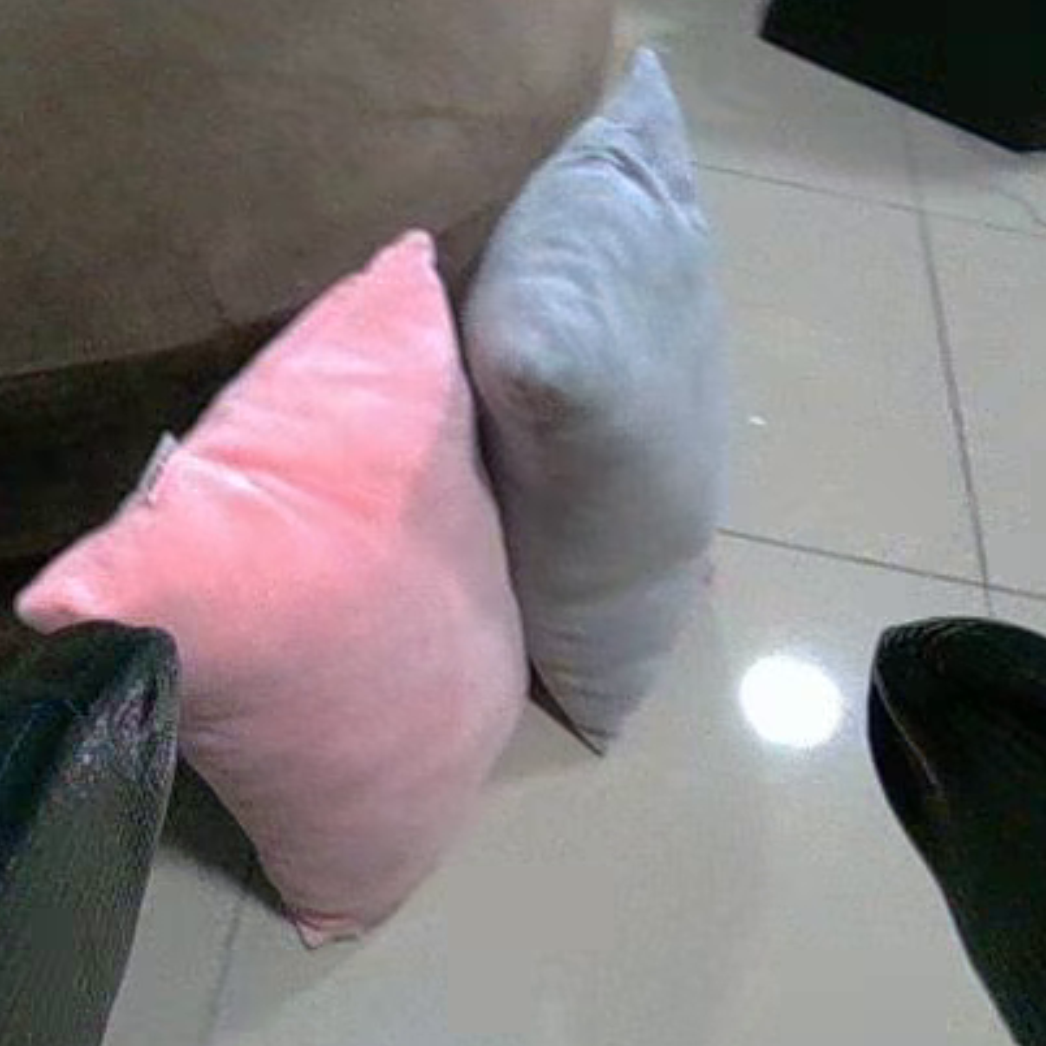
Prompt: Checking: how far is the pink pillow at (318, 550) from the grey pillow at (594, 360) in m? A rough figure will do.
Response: 0.16

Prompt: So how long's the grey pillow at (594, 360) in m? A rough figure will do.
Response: 0.38

